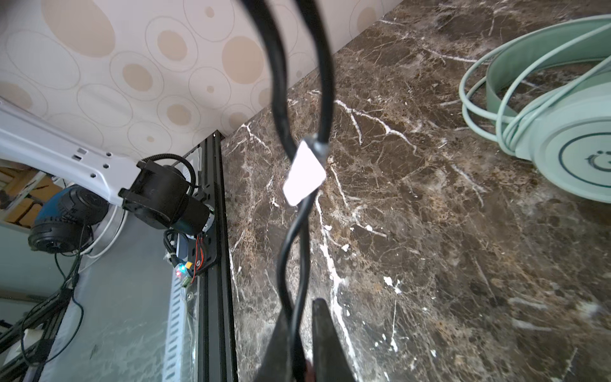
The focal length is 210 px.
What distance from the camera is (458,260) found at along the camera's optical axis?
0.22m

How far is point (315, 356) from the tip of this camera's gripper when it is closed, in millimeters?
28

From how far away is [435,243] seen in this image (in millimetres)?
238

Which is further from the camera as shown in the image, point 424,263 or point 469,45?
point 469,45

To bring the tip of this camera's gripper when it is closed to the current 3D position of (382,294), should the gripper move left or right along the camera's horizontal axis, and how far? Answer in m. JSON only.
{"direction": "right", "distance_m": 0.087}

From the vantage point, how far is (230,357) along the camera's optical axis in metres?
0.28

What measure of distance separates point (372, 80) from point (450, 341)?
0.41 metres

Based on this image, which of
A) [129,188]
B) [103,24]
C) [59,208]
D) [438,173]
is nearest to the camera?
[438,173]

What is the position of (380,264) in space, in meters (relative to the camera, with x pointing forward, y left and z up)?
(0.254, -0.089, -0.085)

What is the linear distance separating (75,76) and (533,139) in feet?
2.61

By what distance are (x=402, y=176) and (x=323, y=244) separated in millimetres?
140

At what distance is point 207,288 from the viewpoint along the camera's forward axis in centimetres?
36.6

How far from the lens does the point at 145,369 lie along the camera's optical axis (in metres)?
0.34

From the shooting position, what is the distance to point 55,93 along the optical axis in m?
0.48

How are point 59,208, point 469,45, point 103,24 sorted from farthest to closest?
1. point 59,208
2. point 103,24
3. point 469,45

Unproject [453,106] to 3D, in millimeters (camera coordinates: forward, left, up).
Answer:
(312, -216, 112)

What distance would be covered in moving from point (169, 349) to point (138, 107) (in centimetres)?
52.9

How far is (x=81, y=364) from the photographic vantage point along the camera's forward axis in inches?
16.25

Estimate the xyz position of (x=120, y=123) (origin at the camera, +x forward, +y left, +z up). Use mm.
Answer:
(564, 486, 157)

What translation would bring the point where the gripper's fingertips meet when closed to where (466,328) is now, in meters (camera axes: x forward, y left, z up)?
(0.100, -0.147, -0.069)

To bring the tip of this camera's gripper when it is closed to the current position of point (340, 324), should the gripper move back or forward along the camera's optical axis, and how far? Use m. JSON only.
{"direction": "forward", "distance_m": 0.148}

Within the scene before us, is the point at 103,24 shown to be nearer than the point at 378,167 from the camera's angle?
No

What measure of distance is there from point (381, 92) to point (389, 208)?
225mm

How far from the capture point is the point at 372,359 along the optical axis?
214mm

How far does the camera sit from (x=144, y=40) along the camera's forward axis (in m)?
0.47

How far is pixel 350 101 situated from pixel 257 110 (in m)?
0.33

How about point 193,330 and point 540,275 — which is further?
point 193,330
